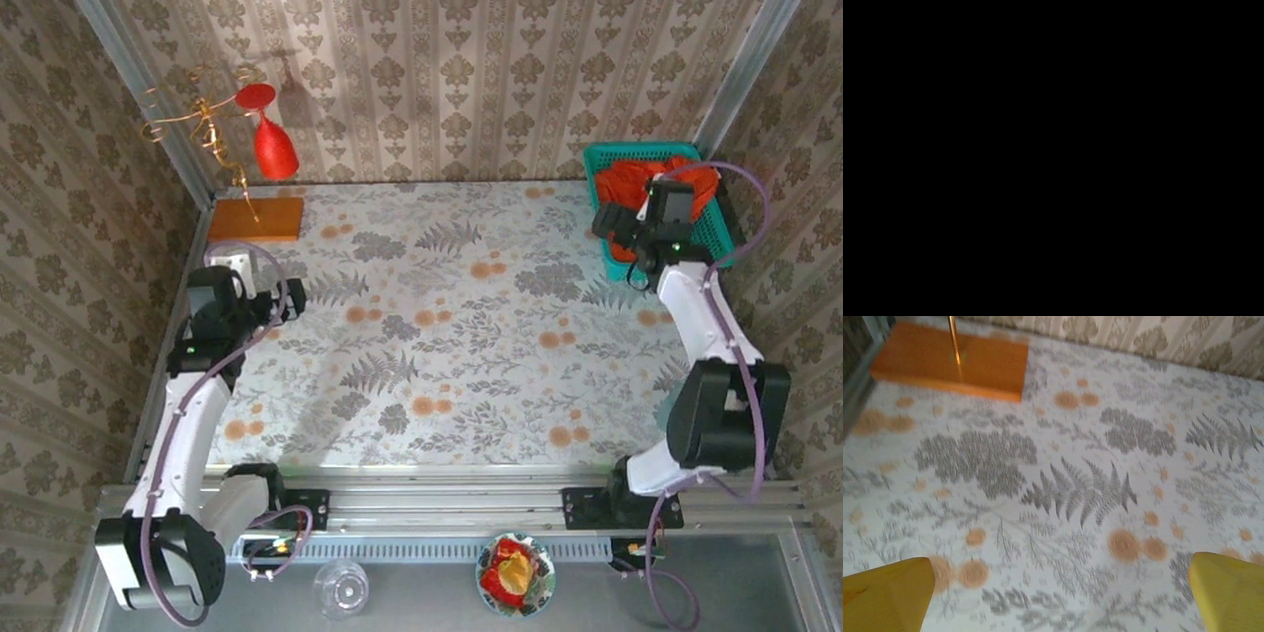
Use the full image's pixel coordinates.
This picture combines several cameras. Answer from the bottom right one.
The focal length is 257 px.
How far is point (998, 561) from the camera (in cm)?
27.7
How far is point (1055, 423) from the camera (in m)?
0.385
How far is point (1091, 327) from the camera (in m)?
0.474
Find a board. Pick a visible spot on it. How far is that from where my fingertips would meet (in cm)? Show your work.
Where the fingertips would meet: pixel (1060, 568), depth ≈ 9.4 cm
Board: pixel (916, 359), depth ≈ 37.5 cm
Forward = object depth − fingertip depth = 37.5 − 9.4 = 28.1 cm
Right of the fingertips ≈ -20.8 cm
Down from the fingertips ≈ -20.5 cm
Distance = √(forward² + right² + down²) = √(28.1² + (-20.8)² + (-20.5)²) = 40.5 cm
